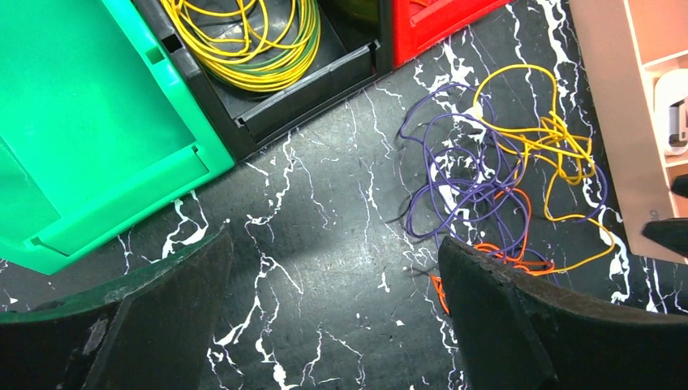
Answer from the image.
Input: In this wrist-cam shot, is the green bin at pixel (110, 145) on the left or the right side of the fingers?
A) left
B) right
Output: A
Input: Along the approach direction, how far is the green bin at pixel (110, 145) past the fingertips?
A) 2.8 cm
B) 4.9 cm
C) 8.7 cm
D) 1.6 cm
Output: C
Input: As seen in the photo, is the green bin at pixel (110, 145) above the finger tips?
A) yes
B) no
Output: A
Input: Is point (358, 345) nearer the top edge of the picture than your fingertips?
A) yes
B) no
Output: B
